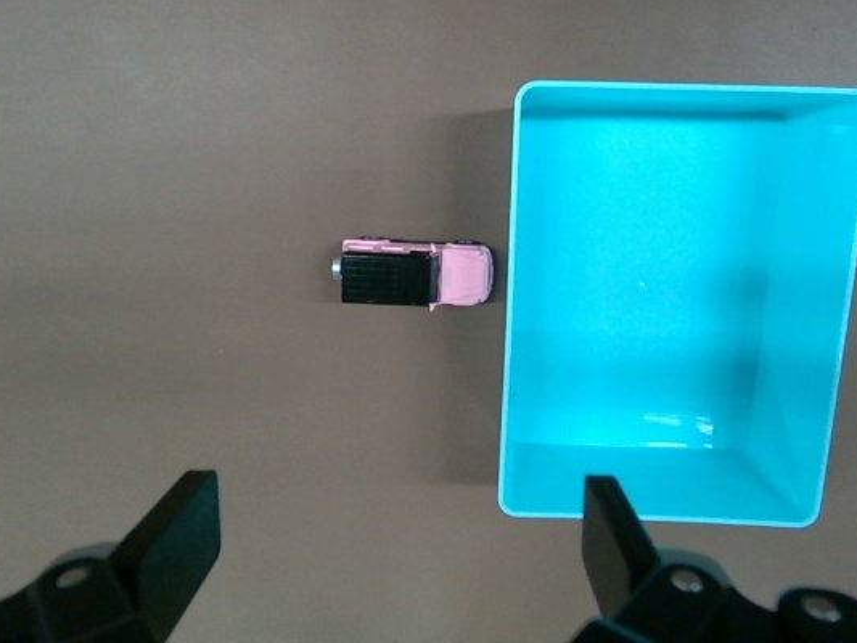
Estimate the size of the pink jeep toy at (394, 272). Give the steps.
Real size: about 12.1 cm
Edge pixels: (333, 269), (491, 277)
Apparent size = sqrt((491 - 333)^2 + (277 - 269)^2) = 158 px
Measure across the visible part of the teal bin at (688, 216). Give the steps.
Real size: about 23.0 cm
Edge pixels: (508, 294), (847, 309)
Apparent size = sqrt((847 - 508)^2 + (309 - 294)^2) = 339 px
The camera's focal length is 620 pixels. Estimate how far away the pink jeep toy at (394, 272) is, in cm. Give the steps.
Distance from the camera = focal length * real size / apparent size = 620 * 12.1 / 158 = 47.5 cm
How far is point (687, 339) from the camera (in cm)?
50.2
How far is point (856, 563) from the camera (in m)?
0.53
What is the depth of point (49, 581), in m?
0.10
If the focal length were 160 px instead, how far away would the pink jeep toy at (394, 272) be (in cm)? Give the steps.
Distance from the camera = focal length * real size / apparent size = 160 * 12.1 / 158 = 12.3 cm
